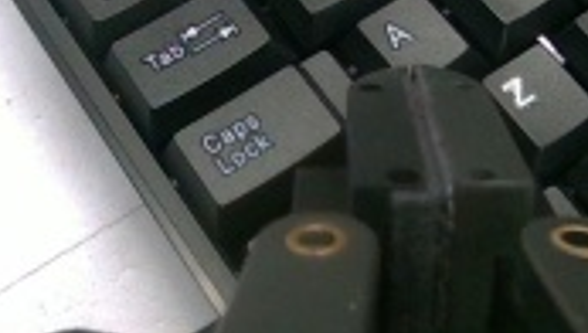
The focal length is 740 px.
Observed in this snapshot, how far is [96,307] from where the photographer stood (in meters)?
0.122

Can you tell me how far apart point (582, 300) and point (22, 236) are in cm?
9.7

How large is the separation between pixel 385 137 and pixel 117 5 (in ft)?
0.188

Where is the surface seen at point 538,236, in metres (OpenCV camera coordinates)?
(0.025, 0.007, 0.072)

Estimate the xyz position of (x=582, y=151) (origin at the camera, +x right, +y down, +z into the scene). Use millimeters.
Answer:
(44, -2, 109)

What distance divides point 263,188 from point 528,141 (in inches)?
1.55

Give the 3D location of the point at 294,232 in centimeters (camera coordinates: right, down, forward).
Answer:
(0.0, 0.7, 7.5)

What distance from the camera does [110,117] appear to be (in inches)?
4.58

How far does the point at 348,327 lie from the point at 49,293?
0.078m

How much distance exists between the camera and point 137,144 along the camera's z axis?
113 mm

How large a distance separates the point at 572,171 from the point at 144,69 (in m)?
0.066

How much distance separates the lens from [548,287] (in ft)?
0.210

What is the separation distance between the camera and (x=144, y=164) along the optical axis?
0.112m

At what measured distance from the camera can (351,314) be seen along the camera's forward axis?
0.062 metres

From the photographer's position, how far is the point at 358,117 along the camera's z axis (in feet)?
0.294

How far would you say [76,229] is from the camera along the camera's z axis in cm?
12.8

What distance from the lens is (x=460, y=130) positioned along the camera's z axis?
0.083m

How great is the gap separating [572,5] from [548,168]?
0.030 meters
